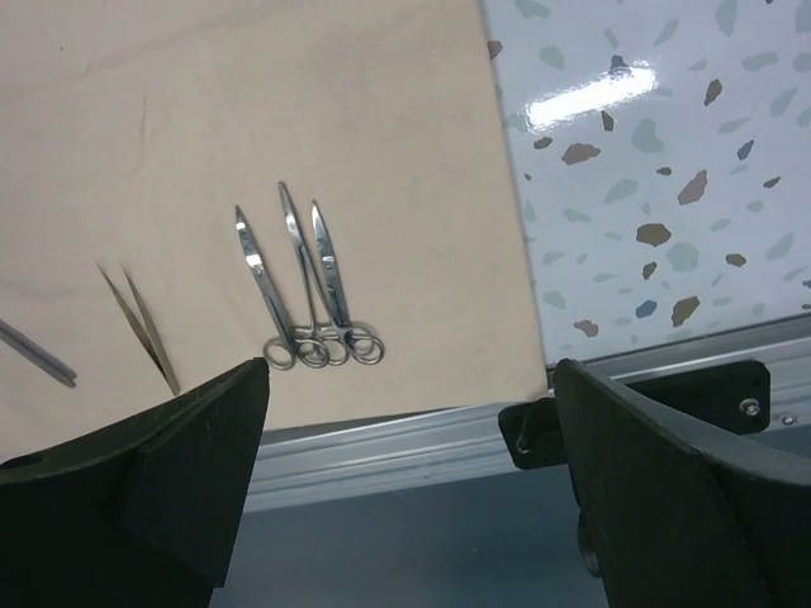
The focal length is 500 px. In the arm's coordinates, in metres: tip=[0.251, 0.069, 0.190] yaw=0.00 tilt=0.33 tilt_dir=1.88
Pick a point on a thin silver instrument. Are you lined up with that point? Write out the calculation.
Thin silver instrument: at (15, 338)
Where the gripper would land: (444, 183)
Offset right in the image: about -0.353 m
Offset up in the image: about -0.142 m
Image right, in the arm's axes = (cos(yaw), sin(yaw)) = (cos(0.00), sin(0.00)) = (1.000, 0.000)
Image up, in the arm's axes = (-sin(yaw), cos(yaw)) = (0.000, 1.000)
Move = offset right * image right + offset up * image up = -0.353 * (1.000, 0.000) + (-0.142) * (0.000, 1.000) = (-0.353, -0.142) m
Goal = tip + move = (0.251, 0.069) + (-0.353, -0.142) = (-0.102, -0.073) m
Length of the move = sqrt((-0.353)^2 + (-0.142)^2) = 0.380 m
Lined up (within 0.02 m)? 0.380 >= 0.02, so no
